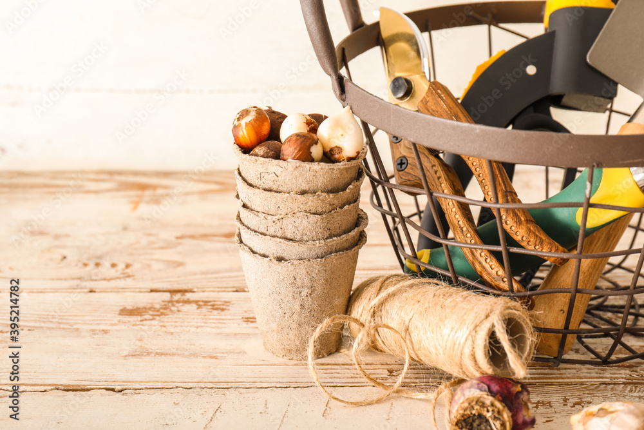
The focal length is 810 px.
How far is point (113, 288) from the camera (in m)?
0.644
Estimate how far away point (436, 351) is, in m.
0.490
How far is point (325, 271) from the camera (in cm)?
52.5
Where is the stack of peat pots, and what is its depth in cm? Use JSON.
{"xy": [299, 245], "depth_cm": 51.3}
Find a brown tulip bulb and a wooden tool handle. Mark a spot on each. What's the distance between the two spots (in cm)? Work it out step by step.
Brown tulip bulb: pixel (302, 147), depth ≈ 49.3 cm
Wooden tool handle: pixel (499, 175), depth ≈ 49.1 cm
Gap across the image ≈ 12.0 cm
Depth gap = 49.3 − 49.1 = 0.2 cm
Distance = √(gap across the image² + depth gap²) = √(12.0² + 0.2²) = 12.0 cm
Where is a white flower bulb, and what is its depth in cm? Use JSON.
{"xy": [340, 136], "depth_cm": 50.3}
